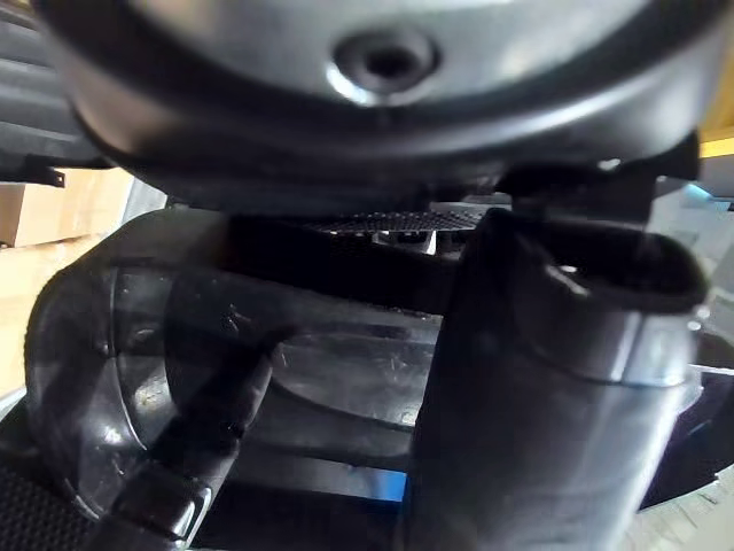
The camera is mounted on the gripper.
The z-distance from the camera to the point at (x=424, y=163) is 5.4 centimeters.
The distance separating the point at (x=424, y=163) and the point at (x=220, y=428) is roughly 11.0 centimeters.
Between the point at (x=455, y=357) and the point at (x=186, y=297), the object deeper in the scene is the point at (x=186, y=297).
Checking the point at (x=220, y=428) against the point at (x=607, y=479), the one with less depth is the point at (x=607, y=479).
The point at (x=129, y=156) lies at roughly 5.9 centimeters from the camera.
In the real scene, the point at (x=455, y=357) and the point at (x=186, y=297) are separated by 9.7 centimeters, point to point.
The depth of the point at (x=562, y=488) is 6.4 centimeters.
